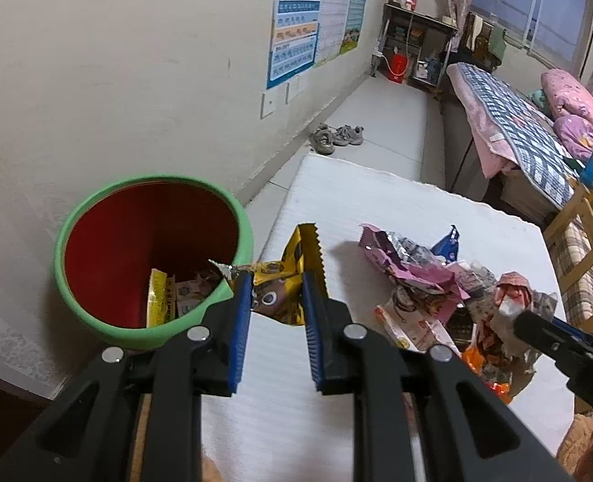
What's the 3D distance the spot at pixel (148, 390) to the spot at pixel (148, 325)? A rough figure will do. Answer in a sentence.
The distance is about 40 centimetres.
What's the z-distance of the spot at pixel (148, 390) from the camera? A rough figure will do. Tell me briefly.
7 centimetres from the camera.
The spot at pixel (458, 320) — depth? A rough figure will do. Answer in a sentence.
The spot at pixel (458, 320) sits about 29 centimetres away.
The spot at pixel (148, 325) is how far from the camera? A rough figure will do. Answer in a sentence.
I'd estimate 41 centimetres.
How far from the camera would you say the spot at pixel (102, 16) is? A rough figure will do. Answer in a sentence.
That's 23 centimetres.
Distance of the spot at pixel (343, 361) from camera < 3 centimetres?
no
farther from camera: the spot at pixel (368, 11) or the spot at pixel (175, 344)? Answer in a sentence.
The spot at pixel (368, 11) is further.
